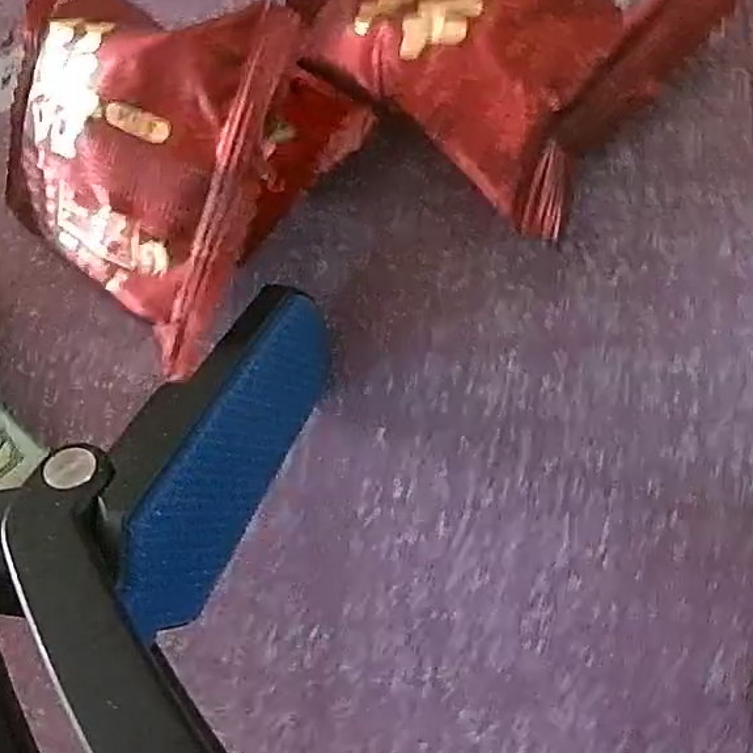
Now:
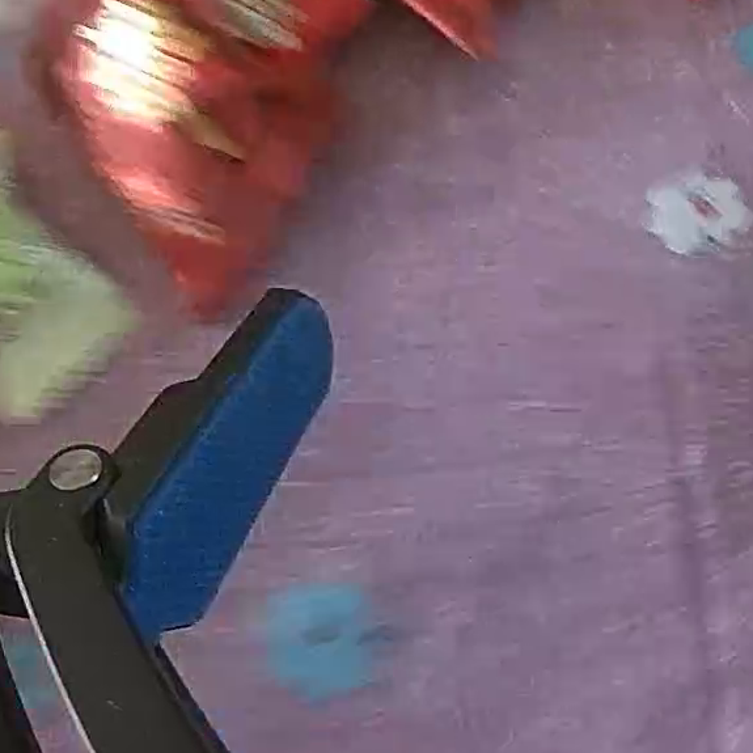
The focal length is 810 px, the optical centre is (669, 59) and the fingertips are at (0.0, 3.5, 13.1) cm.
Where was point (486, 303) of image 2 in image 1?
[531, 583]
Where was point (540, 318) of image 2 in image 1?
[602, 609]
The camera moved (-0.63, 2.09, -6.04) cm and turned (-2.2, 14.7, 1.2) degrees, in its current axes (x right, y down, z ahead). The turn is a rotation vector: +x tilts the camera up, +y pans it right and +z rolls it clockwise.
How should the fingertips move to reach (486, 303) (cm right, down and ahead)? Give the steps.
Same point in image 1: (531, 583)
Lens distortion: too large to triangulate
Estimated depth ≈ 14.7 cm
Right of the camera ≈ -3.5 cm
Down from the camera ≈ 4.7 cm
Offset = (right, down, depth) - fingertips = (-3.5, 4.7, 14.7) - (0.0, 3.5, 13.1) = (-3.5, 1.2, 1.6) cm
If I closed now, would that point be between the fingertips? maybe
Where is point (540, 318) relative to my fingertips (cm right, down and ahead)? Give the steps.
Same point in image 1: (602, 609)
Lens distortion: too large to triangulate
Estimated depth ≈ 14.8 cm
Right of the camera ≈ -2.5 cm
Down from the camera ≈ 5.0 cm
Offset = (right, down, depth) - fingertips = (-2.5, 5.0, 14.8) - (0.0, 3.5, 13.1) = (-2.5, 1.5, 1.7) cm
If I closed now, would that point be between the fingertips? no
